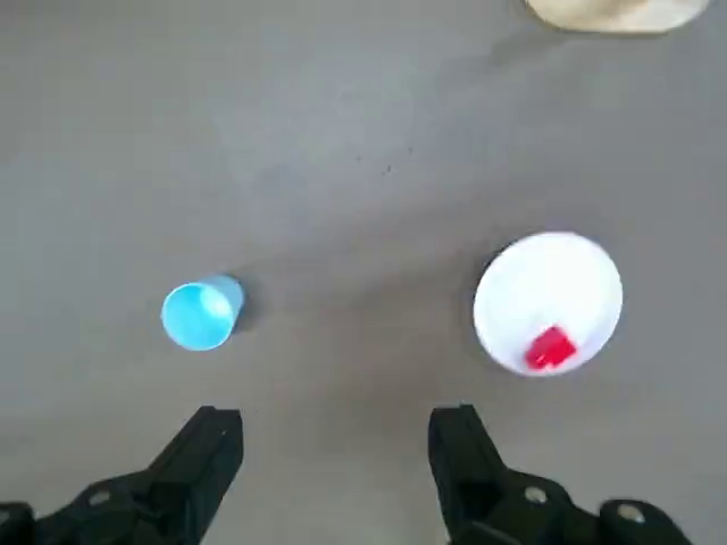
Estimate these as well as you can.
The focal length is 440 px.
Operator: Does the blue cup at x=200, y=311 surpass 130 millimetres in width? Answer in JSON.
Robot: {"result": false}
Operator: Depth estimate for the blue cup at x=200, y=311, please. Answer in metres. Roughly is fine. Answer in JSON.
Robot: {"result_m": 0.52}
